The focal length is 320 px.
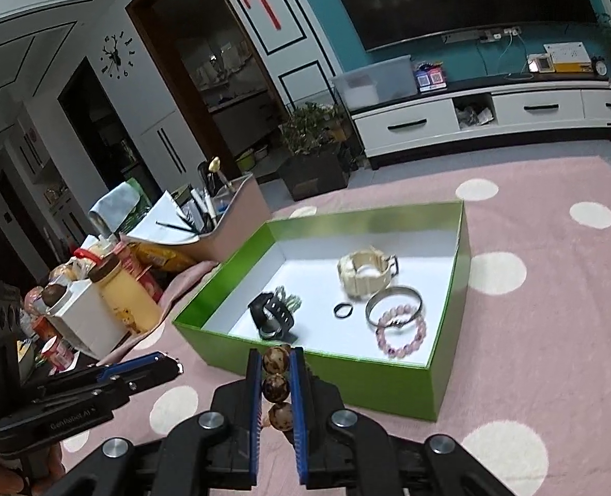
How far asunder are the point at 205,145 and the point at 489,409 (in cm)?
285.2

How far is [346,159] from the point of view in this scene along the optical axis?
1957mm

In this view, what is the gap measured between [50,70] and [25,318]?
364.2 centimetres

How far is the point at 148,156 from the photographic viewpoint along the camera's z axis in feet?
9.426

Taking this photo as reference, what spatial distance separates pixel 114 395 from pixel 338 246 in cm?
32.4

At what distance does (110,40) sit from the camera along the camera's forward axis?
2.128m

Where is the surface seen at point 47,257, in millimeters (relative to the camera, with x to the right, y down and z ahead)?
(-3975, 43, 3736)

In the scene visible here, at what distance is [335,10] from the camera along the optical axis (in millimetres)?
1619

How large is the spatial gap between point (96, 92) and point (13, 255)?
2802mm

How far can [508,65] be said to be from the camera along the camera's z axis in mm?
1437

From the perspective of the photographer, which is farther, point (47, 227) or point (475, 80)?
point (47, 227)

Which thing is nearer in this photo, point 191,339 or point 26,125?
point 191,339

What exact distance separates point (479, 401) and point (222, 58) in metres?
4.555

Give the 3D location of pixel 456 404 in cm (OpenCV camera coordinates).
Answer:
(11.9, 11.6, 20.2)

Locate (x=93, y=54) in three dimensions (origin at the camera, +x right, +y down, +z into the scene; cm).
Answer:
(-206.8, -206.2, 225.4)

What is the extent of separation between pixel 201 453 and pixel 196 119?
292.1 cm

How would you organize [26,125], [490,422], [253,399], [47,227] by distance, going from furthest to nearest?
1. [47,227]
2. [26,125]
3. [490,422]
4. [253,399]

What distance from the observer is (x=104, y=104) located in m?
3.223

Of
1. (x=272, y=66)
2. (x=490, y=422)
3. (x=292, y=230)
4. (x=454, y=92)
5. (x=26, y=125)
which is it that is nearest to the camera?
(x=490, y=422)

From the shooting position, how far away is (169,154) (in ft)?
9.140

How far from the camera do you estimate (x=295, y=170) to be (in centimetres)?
191.0

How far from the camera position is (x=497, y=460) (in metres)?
0.150

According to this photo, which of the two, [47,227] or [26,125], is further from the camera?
[47,227]
